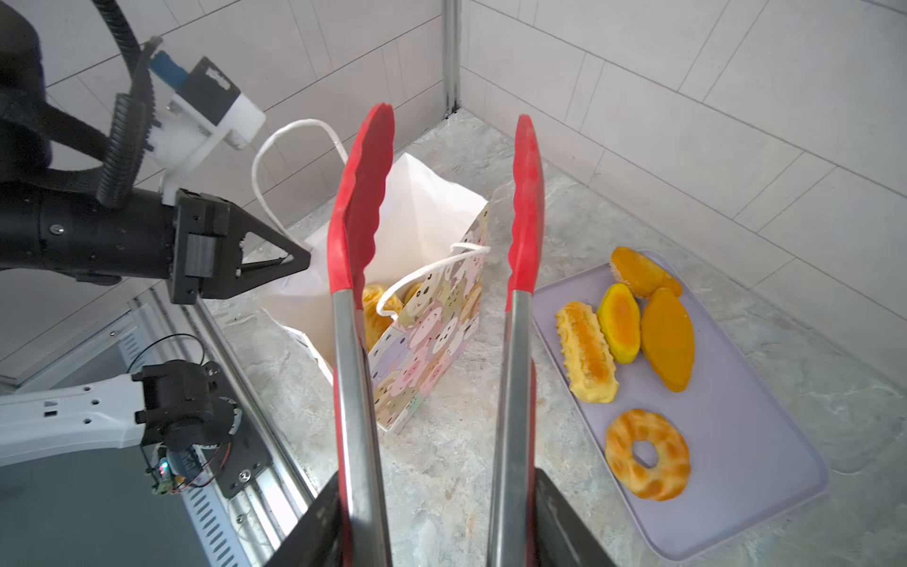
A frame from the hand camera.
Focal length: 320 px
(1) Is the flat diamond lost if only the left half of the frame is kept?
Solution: yes
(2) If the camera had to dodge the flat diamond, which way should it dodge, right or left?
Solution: left
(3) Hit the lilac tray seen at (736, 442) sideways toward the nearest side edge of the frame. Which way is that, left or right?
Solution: right
